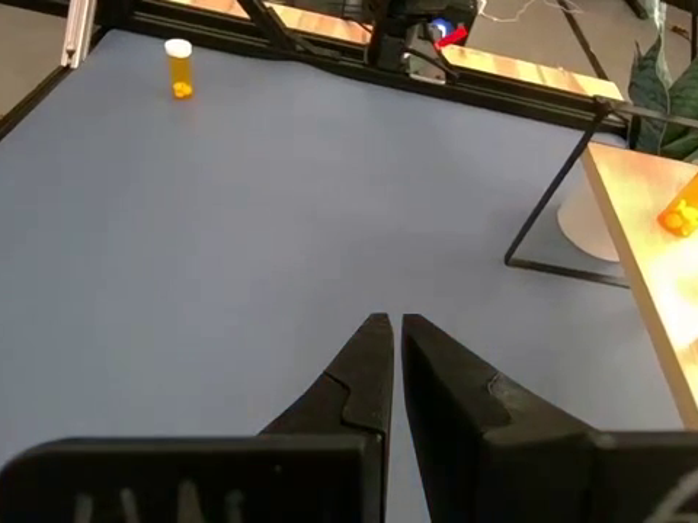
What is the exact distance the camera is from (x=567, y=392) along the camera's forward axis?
384 mm

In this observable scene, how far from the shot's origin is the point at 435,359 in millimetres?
81

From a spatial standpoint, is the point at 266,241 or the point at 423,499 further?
the point at 266,241

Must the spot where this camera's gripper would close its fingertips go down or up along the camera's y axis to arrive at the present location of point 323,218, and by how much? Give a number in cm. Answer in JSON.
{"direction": "up", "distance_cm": 6.0}

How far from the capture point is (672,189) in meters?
0.34

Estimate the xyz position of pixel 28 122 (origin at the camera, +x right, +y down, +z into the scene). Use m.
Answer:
(-0.325, -0.141, 0.481)

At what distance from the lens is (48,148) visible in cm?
46.3

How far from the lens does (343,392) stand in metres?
0.07

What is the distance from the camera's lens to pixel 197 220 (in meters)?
0.44

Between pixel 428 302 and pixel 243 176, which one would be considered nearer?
pixel 428 302

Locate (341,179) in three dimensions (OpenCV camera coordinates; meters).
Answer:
(-0.008, -0.088, 0.508)

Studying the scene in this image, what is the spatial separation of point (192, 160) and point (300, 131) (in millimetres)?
131

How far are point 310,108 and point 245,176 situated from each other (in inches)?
6.10

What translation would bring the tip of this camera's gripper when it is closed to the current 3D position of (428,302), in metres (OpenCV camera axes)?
(0.058, 0.019, 0.311)

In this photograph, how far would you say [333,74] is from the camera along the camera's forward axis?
2.126 feet

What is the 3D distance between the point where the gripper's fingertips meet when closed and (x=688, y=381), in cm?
19.9

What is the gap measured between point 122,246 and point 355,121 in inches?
12.35

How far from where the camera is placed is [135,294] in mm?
375

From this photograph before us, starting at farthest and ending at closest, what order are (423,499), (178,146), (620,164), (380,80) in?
(380,80)
(178,146)
(620,164)
(423,499)

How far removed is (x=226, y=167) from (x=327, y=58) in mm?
256

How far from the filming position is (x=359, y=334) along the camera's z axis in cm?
9.2

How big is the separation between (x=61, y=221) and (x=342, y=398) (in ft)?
1.39

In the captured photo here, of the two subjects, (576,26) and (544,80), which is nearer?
(544,80)

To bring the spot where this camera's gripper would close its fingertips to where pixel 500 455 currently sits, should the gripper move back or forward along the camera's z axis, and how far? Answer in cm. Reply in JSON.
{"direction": "back", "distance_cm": 5.4}

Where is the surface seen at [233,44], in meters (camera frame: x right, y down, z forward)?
(-0.155, -0.292, 0.631)

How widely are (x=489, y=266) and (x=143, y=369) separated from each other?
31.9cm

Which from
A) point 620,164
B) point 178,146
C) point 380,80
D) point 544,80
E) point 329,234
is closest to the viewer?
point 620,164
